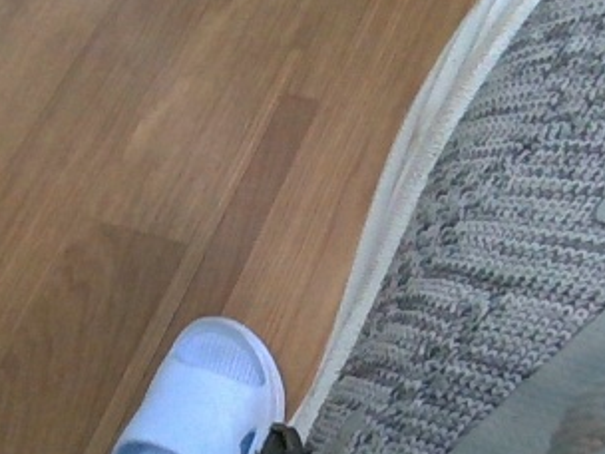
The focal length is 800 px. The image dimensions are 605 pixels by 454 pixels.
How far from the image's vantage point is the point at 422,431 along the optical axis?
0.079 m

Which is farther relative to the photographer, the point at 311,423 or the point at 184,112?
the point at 184,112

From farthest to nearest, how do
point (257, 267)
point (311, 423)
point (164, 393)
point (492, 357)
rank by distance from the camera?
point (257, 267) > point (164, 393) > point (311, 423) > point (492, 357)

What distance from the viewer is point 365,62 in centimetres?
71.1

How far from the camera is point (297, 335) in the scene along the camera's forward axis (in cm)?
58.0

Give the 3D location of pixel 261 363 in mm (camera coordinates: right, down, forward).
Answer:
(-28, 91, 525)

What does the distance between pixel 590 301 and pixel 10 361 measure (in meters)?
0.593

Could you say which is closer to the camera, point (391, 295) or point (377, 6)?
point (391, 295)

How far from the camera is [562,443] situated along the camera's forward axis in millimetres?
67

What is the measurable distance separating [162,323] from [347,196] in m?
0.178

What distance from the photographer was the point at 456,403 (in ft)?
0.258

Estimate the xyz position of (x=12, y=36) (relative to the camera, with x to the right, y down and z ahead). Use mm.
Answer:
(-301, -197, 814)

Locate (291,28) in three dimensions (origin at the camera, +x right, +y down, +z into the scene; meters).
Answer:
(-0.011, -0.182, 0.748)

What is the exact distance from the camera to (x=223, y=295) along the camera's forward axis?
60.9 cm

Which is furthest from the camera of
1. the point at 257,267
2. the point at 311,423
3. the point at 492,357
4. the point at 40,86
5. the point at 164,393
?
the point at 40,86

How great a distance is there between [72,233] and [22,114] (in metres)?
0.160

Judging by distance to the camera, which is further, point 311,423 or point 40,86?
point 40,86

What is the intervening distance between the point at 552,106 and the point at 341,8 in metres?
0.676

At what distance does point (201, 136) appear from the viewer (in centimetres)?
69.9

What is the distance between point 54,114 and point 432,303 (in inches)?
27.95

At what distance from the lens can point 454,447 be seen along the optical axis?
0.248ft

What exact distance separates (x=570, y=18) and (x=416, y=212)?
33 millimetres

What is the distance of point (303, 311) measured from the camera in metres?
0.591
